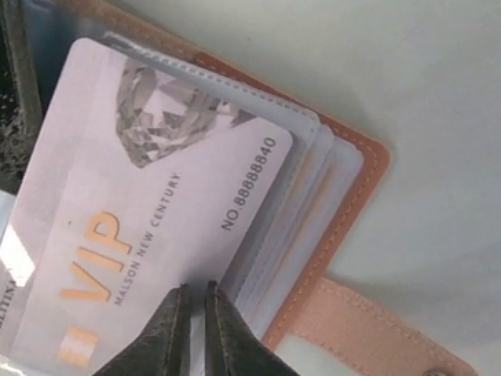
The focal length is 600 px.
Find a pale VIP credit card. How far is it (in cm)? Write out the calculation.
Location: (158, 159)
Edge pixels: (19, 191), (222, 275)
Apparent size = sqrt((222 - 19)**2 + (275 - 191)**2) = 220 px
Real size ~ 5.4 cm
Depth = focal length * real size / apparent size = 600 * 5.4 / 220 = 14.7 cm
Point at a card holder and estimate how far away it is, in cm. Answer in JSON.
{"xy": [388, 351], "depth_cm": 18.4}
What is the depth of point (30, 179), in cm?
14.1
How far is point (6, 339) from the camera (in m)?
0.156
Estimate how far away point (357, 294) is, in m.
0.178
